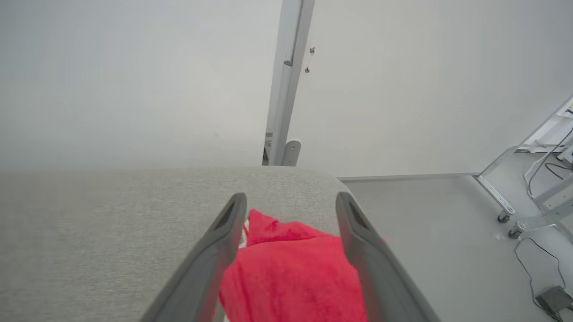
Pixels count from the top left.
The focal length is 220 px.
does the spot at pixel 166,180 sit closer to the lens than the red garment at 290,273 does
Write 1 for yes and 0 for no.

0

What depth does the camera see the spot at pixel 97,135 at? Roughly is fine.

It's roughly 41 cm from the lens.

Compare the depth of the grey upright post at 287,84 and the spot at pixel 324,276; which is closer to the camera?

It looks like the spot at pixel 324,276 is nearer.

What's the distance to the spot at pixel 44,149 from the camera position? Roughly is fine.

39 cm or so.

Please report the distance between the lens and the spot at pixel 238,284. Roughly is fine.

I'd estimate 18 cm.

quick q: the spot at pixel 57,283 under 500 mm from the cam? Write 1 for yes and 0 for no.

1

